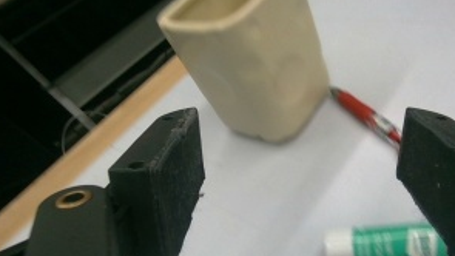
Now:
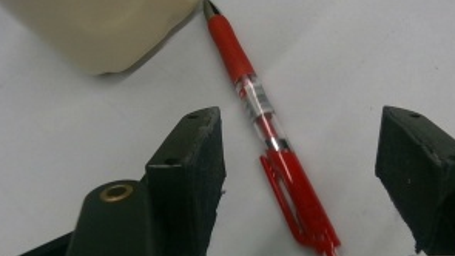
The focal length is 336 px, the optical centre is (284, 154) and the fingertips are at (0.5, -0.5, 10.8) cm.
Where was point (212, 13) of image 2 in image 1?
[337, 93]
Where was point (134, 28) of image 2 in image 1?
[302, 104]
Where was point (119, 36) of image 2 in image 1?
[295, 109]
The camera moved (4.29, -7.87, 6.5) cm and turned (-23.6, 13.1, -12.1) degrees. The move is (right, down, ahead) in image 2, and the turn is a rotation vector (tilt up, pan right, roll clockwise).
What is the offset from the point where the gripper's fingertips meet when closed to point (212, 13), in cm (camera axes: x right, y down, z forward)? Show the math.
In image 1: (337, 93)
Lens distortion: small
With the camera's turn undone = (337, 93) rotated by (23.6, -13.1, 12.1) degrees = (291, -62)
Parallax in x = 291 - 212 = 79 px
Pixels from centre = 291 - 284 = 7 px
Depth = (focal length × move right - pixels from centre × move ahead) / parallax = (336 × 4.29 - 7 × 6.5) / 79 = (1441.44 - 45.5) / 79 = 1395.94 / 79 = 17.7 cm
Right of the camera = (x - centre x) × depth / focal length = (212 - 284) × 17.7 / 336 = -3.8 cm
Down from the camera = (y - centre y) × depth / focal length = (13 - 154) × 17.7 / 336 = -7.4 cm
Offset = (right, down, depth) - fingertips = (-3.8, -7.4, 17.7) - (0.5, -0.5, 10.8) = (-4.3, -6.9, 6.9) cm
Between the fingers? no
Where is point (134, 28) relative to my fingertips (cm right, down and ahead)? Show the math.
In image 1: (302, 104)
Lens distortion: small
With the camera's turn undone = (302, 104) rotated by (23.6, -13.1, 12.1) degrees = (249, -60)
Parallax in x = 249 - 134 = 115 px
Pixels from centre = 249 - 284 = -35 px
Depth = (focal length × move right - pixels from centre × move ahead) / parallax = (336 × 4.29 - (-35) × 6.5) / 115 = (1441.44 - (-227.5)) / 115 = 1668.94 / 115 = 14.5 cm
Right of the camera = (x - centre x) × depth / focal length = (134 - 284) × 14.5 / 336 = -6.5 cm
Down from the camera = (y - centre y) × depth / focal length = (28 - 154) × 14.5 / 336 = -5.4 cm
Offset = (right, down, depth) - fingertips = (-6.5, -5.4, 14.5) - (0.5, -0.5, 10.8) = (-7.0, -4.9, 3.7) cm
Between the fingers? no
